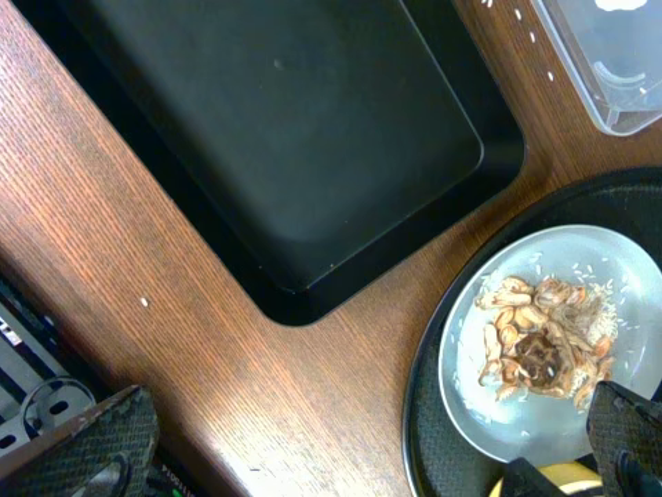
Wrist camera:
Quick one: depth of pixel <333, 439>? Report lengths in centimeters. 33.2 cm.
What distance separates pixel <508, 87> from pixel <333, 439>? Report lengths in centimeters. 28.0 cm.
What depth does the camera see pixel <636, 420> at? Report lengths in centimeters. 7.3 cm.
